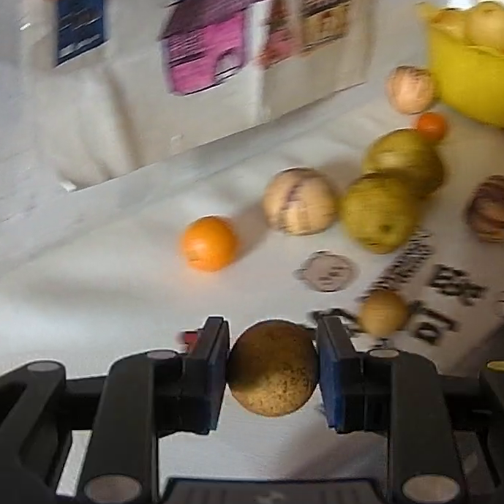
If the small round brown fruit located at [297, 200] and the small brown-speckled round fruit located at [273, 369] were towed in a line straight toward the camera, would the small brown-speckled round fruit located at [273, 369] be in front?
Yes

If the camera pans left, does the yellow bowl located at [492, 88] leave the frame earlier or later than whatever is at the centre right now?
Earlier

